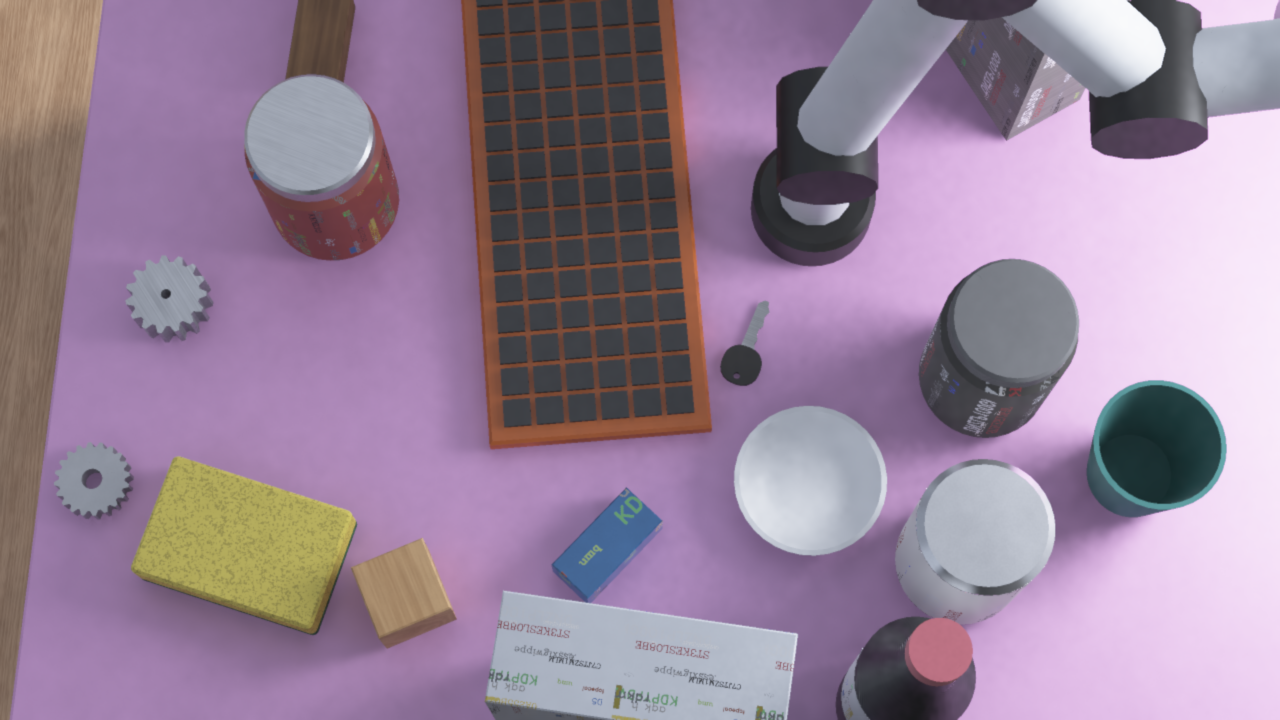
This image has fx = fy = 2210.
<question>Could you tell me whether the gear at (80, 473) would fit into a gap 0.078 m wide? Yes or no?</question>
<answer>yes</answer>
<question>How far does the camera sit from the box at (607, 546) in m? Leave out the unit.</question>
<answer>1.3</answer>
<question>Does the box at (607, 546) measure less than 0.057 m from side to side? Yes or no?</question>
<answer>yes</answer>
